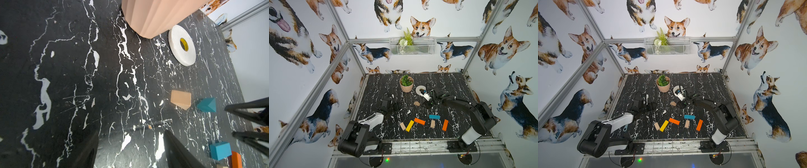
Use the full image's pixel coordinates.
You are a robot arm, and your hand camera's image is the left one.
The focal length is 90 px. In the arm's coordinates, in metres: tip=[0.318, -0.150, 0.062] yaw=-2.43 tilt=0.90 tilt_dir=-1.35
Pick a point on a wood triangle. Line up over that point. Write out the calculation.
Wood triangle: pixel (180, 98)
Where the gripper would land: (113, 127)
Gap right in the picture ≈ 0.145 m
Gap up in the picture ≈ 0.048 m
Picture right, in the arm's axes = (cos(yaw), sin(yaw)) = (cos(-2.43), sin(-2.43)) = (-0.757, -0.653)
Picture up, in the arm's axes = (-sin(yaw), cos(yaw)) = (0.653, -0.757)
Move = gap right * picture right + gap up * picture up = 0.145 * (-0.757, -0.653) + 0.048 * (0.653, -0.757) = (-0.078, -0.131) m
Goal = tip + move = (0.318, -0.150) + (-0.078, -0.131) = (0.240, -0.281) m
Distance to move = sqrt((-0.078)^2 + (-0.131)^2) = 0.152 m
Lined up to begin with (within 0.02 m)? 0.152 >= 0.02, so no
